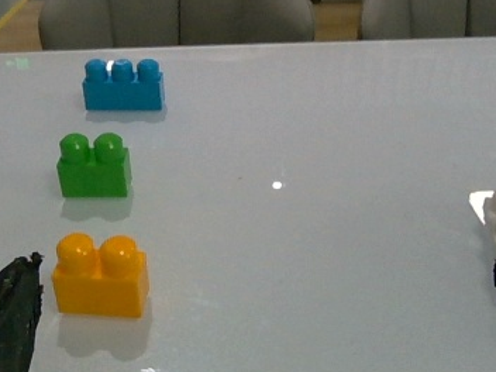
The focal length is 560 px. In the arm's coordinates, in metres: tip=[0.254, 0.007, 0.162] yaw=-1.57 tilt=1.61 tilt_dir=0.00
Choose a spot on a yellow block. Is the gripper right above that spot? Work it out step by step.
Yellow block: at (100, 275)
Where the gripper would land: below the picture
Gap right in the picture ≈ -0.077 m
Gap up in the picture ≈ 0.232 m
Picture right, in the arm's axes = (cos(yaw), sin(yaw)) = (cos(-1.57), sin(-1.57)) = (0.001, -1.000)
Picture up, in the arm's axes = (-sin(yaw), cos(yaw)) = (1.000, 0.001)
Move = gap right × picture right + gap up × picture up = -0.077 × (0.001, -1.000) + 0.232 × (1.000, 0.001) = (0.232, 0.077) m
Target = tip + move = (0.254, 0.007) + (0.232, 0.077) = (0.486, 0.084) m
Length of the move = √(0.232² + 0.077²) = 0.244 m
Lined up (within 0.02 m)? 0.244 ≥ 0.02, so no
